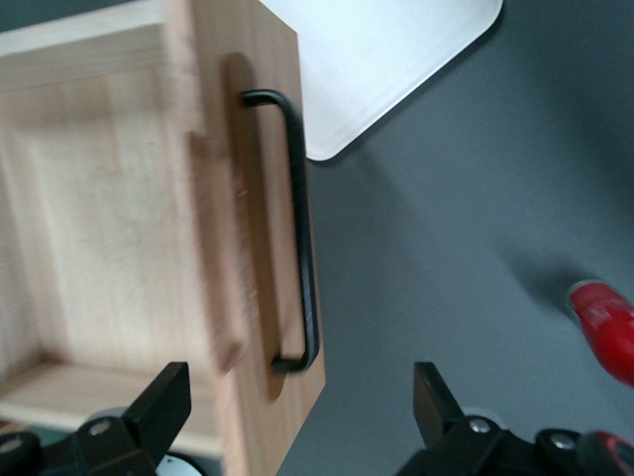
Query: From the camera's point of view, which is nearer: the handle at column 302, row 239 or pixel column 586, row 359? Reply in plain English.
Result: It looks like the handle at column 302, row 239 is nearer.
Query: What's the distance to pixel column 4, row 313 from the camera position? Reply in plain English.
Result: The depth is 360 millimetres.
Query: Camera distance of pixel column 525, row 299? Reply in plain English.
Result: Depth: 424 millimetres.
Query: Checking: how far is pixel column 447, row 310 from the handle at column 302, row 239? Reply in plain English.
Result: It comes to 305 millimetres.
